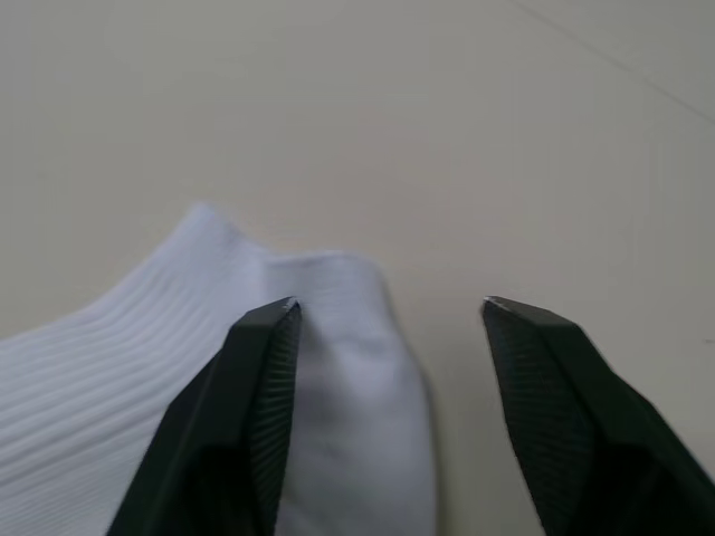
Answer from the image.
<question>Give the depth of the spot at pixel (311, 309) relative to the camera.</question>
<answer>11.4cm.</answer>
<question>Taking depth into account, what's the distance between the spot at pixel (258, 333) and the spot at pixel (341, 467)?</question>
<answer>3.9cm.</answer>
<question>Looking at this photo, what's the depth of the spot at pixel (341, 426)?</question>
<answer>9.5cm.</answer>
